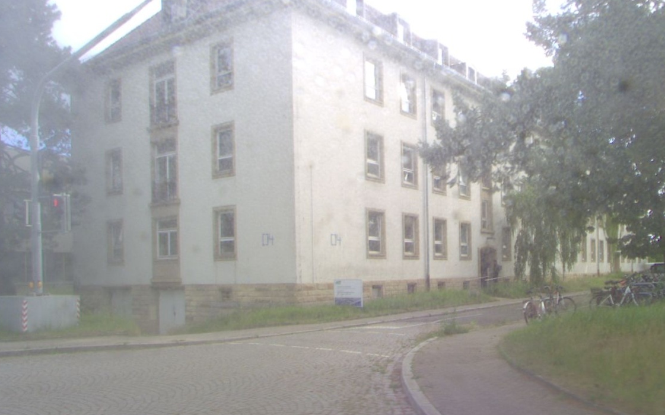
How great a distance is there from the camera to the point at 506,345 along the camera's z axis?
981 centimetres

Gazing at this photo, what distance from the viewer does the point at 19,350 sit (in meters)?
13.6

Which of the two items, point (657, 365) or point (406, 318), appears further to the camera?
point (406, 318)

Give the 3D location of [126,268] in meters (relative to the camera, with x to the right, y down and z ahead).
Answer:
(-10.23, 3.02, 30.78)

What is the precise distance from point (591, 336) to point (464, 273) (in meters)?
23.7

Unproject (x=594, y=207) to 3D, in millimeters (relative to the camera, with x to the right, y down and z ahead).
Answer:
(11497, -40, 24545)

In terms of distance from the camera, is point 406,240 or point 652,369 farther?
point 406,240

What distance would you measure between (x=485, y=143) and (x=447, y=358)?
393 centimetres

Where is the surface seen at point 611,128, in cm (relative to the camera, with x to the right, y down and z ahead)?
(419, -116, 842)

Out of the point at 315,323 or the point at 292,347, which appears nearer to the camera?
the point at 292,347

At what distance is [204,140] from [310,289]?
27.8 ft

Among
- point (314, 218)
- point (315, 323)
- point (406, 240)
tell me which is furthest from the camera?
point (406, 240)

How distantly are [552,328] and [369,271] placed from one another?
16574mm

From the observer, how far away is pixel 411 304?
921 inches

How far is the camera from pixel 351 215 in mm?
25840

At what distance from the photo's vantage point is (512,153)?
11499 mm

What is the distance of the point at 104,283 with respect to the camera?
105ft

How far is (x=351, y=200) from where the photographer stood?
2592cm

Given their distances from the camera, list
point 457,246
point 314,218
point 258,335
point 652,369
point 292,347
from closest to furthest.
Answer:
point 652,369 → point 292,347 → point 258,335 → point 314,218 → point 457,246

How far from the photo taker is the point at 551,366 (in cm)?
757

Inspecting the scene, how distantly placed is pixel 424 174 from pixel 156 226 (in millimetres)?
13524

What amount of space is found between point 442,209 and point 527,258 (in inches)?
321

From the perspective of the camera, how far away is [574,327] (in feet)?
37.4
